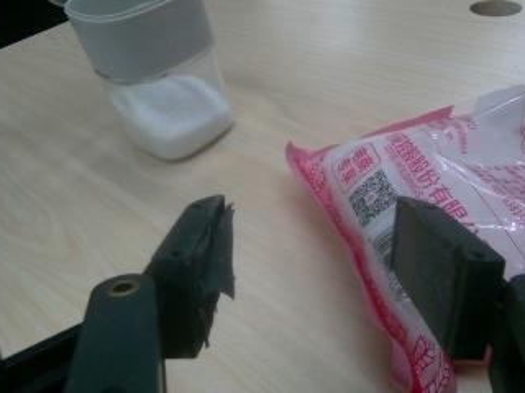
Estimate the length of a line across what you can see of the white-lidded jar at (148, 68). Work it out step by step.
True span ≈ 7.6 cm
Edge pixels: (109, 88), (213, 36)
Span in pixels = √((213 − 109)² + (88 − 36)²) = 116 px
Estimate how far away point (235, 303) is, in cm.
17.7
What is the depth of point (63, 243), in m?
0.223
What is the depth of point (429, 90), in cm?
29.0
